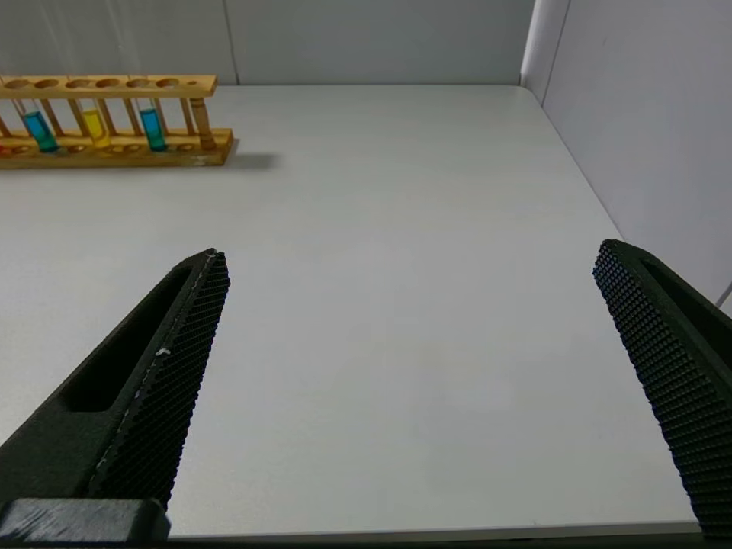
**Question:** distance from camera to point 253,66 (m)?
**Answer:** 0.750 m.

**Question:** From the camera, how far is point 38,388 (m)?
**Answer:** 0.287 m.

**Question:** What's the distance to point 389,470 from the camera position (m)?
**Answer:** 0.270 m.

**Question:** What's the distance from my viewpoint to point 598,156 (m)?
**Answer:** 0.559 m.

